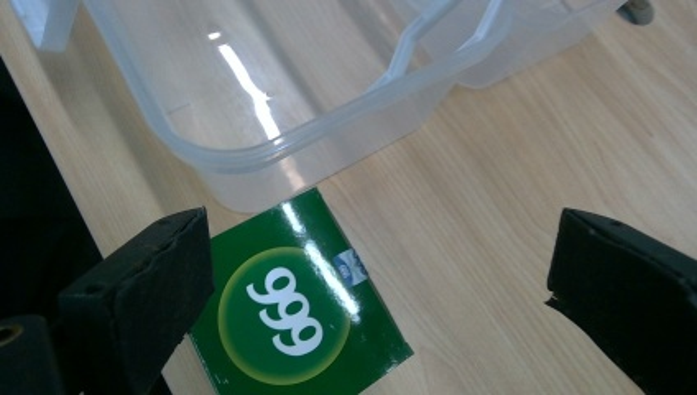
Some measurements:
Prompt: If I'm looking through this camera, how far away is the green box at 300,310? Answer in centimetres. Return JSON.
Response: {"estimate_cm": 14.9}

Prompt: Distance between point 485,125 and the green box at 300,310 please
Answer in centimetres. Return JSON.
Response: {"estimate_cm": 21.9}

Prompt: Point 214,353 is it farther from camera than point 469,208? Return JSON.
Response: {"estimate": false}

